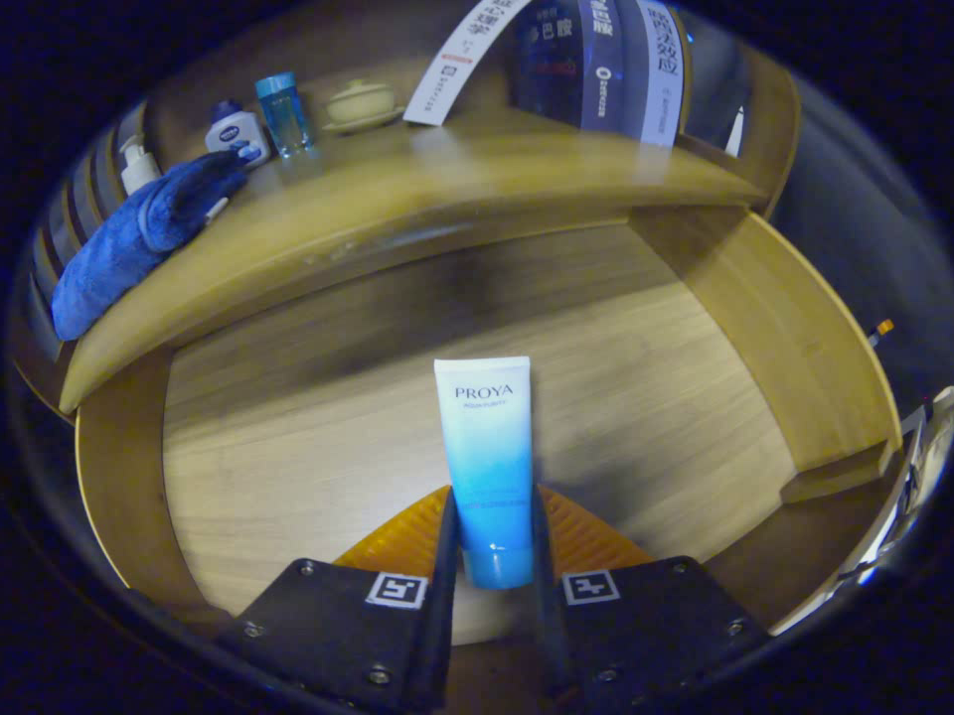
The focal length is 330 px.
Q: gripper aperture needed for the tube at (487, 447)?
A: roughly 0.033 m
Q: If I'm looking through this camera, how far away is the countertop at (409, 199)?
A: 0.111 m, roughly.
